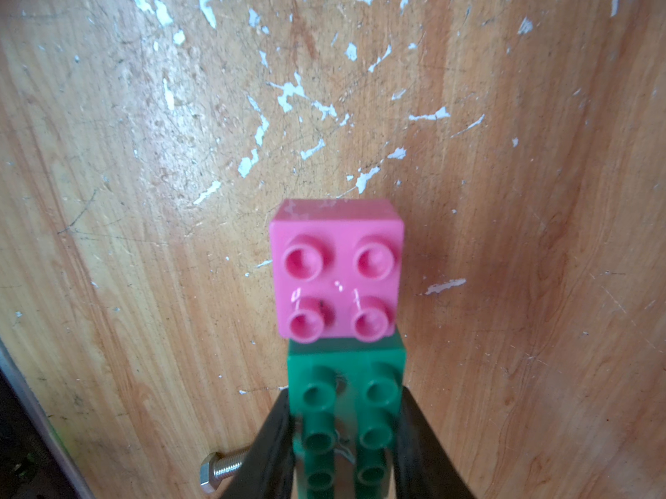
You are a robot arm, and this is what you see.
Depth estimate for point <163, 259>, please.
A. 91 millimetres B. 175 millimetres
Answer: B. 175 millimetres
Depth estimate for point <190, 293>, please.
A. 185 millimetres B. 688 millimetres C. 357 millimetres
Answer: A. 185 millimetres
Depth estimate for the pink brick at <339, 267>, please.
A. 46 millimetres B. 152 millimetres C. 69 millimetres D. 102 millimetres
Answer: C. 69 millimetres
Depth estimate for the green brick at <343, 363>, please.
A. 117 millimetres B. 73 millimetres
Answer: B. 73 millimetres
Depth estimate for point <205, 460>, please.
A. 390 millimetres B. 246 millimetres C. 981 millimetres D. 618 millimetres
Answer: B. 246 millimetres
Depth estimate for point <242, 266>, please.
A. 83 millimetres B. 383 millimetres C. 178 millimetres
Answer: C. 178 millimetres
